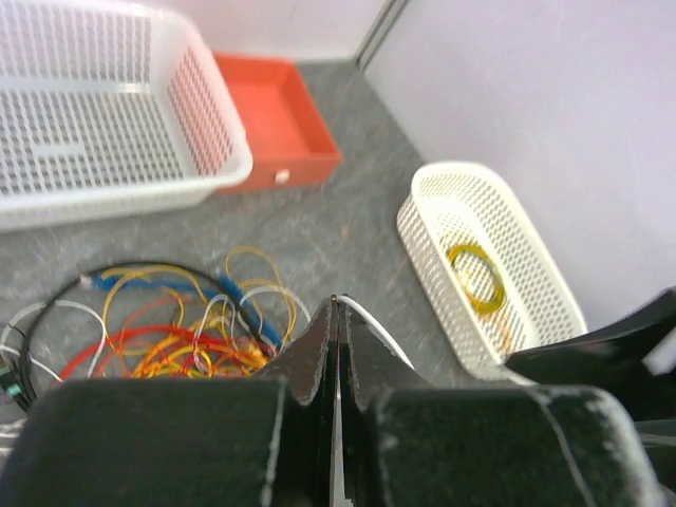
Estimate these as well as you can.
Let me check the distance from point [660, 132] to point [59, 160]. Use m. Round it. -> I'd say 0.77 m.
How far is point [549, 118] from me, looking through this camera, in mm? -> Estimated at 661 mm.
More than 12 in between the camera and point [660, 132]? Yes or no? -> yes
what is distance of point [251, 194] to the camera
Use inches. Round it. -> It's about 23 in away.
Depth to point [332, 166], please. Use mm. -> 606 mm from the camera.
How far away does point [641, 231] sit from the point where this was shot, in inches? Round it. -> 24 in, roughly.
